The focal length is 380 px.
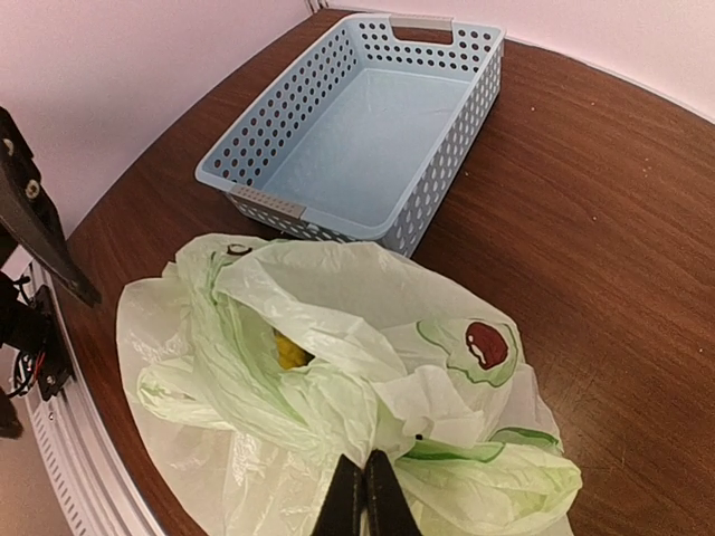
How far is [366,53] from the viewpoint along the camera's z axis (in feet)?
1.463

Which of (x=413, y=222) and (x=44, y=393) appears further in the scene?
(x=44, y=393)

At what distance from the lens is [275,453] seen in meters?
0.152

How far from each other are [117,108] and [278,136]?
1.083ft

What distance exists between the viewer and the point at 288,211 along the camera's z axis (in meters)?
0.268

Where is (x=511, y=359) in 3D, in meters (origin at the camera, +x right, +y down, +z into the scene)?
(0.064, 0.040, 0.153)

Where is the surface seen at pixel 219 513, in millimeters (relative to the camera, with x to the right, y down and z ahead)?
(-73, 126, 155)

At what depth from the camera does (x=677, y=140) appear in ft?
0.999

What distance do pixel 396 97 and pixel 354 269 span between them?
1.144ft

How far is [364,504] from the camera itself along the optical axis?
7.3 cm

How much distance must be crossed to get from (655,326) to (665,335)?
0.038 ft

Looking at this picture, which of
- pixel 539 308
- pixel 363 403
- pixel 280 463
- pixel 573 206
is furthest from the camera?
pixel 573 206

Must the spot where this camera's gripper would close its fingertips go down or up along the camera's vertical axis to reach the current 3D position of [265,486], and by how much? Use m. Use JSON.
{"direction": "down", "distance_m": 0.046}

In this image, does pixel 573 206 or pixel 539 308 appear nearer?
pixel 539 308

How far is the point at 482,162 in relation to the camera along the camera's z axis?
351 millimetres

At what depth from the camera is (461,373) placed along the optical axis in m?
0.137

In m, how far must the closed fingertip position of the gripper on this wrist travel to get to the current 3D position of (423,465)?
0.016

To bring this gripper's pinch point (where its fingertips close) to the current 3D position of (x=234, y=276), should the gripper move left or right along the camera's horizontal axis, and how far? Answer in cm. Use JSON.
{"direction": "left", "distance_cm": 4.4}

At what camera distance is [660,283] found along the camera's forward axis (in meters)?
0.248

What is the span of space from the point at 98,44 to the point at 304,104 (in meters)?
0.368

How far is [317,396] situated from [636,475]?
0.250 meters

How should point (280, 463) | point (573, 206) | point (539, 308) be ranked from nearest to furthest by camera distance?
point (280, 463), point (539, 308), point (573, 206)

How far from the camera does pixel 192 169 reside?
1.537 ft

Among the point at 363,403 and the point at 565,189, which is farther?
the point at 565,189

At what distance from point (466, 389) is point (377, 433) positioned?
57 millimetres

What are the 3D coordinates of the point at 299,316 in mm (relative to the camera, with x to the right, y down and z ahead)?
(-18, 14, 105)

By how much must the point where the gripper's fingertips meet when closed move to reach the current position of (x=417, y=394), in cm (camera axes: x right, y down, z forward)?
(1.3, -2.0, 0.5)
